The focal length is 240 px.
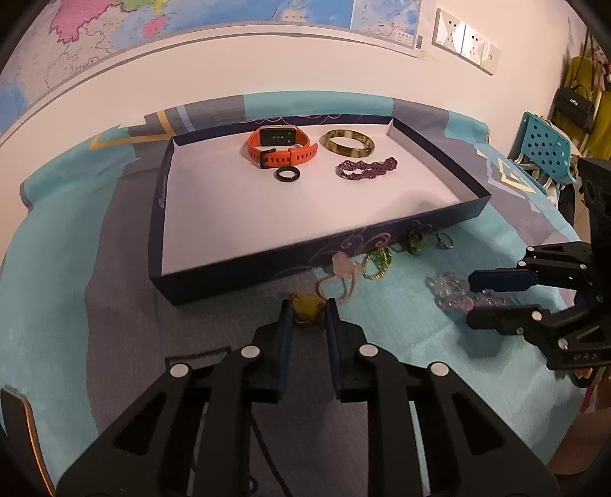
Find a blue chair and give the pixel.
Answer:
(546, 147)

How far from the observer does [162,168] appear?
0.168 meters

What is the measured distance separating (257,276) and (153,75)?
12.14 inches

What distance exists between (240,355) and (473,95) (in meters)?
0.663

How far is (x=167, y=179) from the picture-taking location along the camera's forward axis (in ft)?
0.562

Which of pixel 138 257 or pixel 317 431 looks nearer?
pixel 317 431

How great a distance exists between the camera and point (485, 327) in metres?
0.112

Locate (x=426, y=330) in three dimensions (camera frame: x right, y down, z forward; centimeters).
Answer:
(7.5, 5.3, 12.7)

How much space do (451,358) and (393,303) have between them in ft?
0.181

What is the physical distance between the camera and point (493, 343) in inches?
4.67

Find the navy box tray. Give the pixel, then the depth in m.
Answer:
(344,245), 0.140 m

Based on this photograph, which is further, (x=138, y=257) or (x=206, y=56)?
(x=206, y=56)

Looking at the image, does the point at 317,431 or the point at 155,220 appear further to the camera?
the point at 155,220

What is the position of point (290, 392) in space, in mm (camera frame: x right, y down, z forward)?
(-8, 73, 101)

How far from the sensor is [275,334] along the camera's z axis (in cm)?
9.1

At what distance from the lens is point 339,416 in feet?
0.309

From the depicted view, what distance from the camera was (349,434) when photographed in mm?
88

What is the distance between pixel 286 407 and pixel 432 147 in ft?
0.989

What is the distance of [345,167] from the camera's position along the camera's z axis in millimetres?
225
